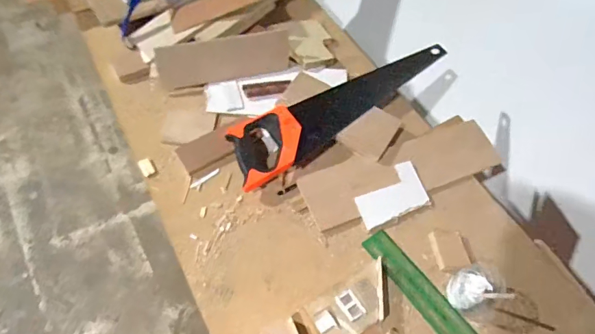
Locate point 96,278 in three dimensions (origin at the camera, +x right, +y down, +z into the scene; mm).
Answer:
(-665, 369, 1386)

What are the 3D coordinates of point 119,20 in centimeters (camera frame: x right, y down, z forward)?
(-35.5, -29.2, 83.4)

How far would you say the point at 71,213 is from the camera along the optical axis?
1.485 metres

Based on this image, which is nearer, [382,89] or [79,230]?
[382,89]

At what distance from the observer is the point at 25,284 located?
1.360 metres

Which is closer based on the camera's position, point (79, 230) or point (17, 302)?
point (17, 302)

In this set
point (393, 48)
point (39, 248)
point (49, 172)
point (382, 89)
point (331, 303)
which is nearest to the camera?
point (331, 303)

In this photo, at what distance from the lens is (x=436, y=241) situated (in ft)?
2.255

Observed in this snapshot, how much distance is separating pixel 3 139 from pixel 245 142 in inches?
52.85

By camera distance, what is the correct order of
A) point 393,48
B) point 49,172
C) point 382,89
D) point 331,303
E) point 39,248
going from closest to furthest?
point 331,303
point 382,89
point 393,48
point 39,248
point 49,172

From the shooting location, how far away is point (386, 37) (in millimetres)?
1292

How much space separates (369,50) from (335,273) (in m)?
0.874

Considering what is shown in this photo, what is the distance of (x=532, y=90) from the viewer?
105.6 centimetres

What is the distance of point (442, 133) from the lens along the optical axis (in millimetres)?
789

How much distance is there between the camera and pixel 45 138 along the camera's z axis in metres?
1.648

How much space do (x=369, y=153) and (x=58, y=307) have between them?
1172 mm

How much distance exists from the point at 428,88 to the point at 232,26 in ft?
2.139

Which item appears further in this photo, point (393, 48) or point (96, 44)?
point (393, 48)

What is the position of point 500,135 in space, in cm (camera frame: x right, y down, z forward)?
(53.2, -8.4, 109.9)

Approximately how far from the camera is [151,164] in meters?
0.726

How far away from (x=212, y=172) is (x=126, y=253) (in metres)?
0.903

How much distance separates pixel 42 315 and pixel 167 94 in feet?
3.248

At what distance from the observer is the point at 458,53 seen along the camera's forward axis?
1.171 meters
